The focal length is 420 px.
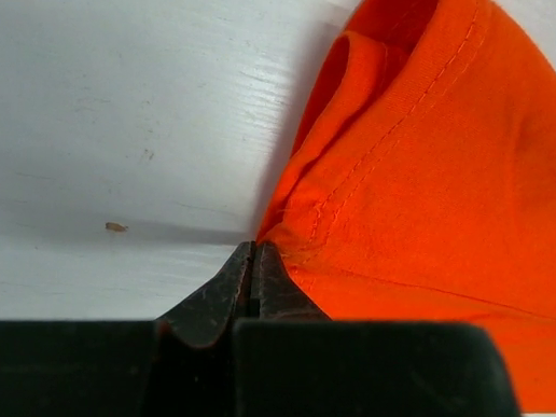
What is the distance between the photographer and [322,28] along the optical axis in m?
0.12

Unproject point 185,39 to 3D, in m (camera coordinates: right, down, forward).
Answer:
(-0.025, -0.045, 0.112)

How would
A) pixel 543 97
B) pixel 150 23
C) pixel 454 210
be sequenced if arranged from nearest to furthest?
pixel 150 23 < pixel 543 97 < pixel 454 210

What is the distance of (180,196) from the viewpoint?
14.0 centimetres

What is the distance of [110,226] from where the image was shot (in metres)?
0.14

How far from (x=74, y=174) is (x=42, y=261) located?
37 millimetres

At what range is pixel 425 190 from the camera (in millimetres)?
153

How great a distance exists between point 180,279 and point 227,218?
0.03 meters

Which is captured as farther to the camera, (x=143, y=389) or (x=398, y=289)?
(x=398, y=289)

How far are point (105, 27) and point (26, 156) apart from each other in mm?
45

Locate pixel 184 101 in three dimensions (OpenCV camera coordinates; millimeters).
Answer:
(-27, -31, 122)

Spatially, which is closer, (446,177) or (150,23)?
(150,23)

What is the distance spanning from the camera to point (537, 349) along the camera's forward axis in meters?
0.24

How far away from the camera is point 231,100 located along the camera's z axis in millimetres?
125

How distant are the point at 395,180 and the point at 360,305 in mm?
60

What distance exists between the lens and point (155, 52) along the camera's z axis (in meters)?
0.11

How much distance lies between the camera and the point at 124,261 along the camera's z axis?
0.15 metres

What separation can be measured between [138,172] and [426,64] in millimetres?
91

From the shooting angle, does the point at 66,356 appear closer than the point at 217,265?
Yes

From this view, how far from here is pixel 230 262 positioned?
4.78 inches

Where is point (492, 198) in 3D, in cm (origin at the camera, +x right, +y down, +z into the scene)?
(8.3, -0.4, 16.3)

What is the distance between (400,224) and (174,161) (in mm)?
84

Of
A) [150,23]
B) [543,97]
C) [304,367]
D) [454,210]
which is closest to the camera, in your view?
[304,367]
